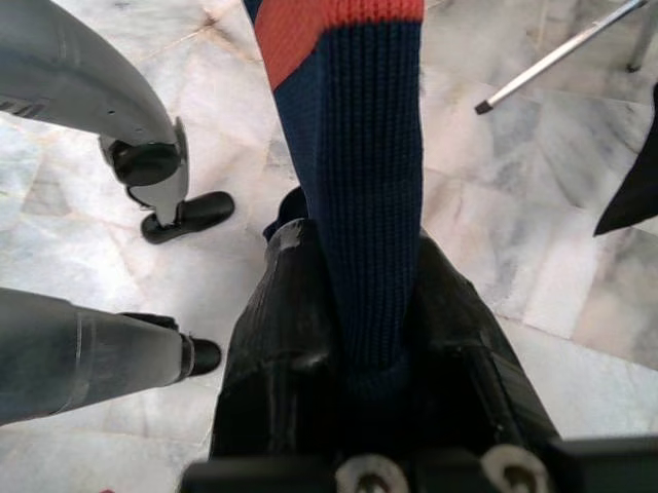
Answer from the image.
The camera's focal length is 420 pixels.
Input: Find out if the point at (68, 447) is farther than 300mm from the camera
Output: yes
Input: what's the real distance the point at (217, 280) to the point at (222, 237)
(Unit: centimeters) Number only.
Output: 9.0
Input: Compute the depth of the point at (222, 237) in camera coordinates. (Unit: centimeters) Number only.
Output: 86.0
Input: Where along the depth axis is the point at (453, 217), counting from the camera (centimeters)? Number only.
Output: 93.9
